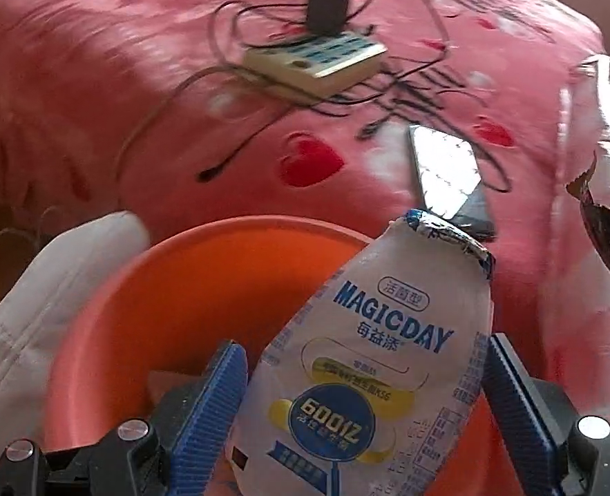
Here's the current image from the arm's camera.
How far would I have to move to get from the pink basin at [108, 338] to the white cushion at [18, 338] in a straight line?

3.0 inches

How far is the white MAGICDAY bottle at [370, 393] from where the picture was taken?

3.8 inches

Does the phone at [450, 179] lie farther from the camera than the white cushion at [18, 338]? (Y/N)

Y

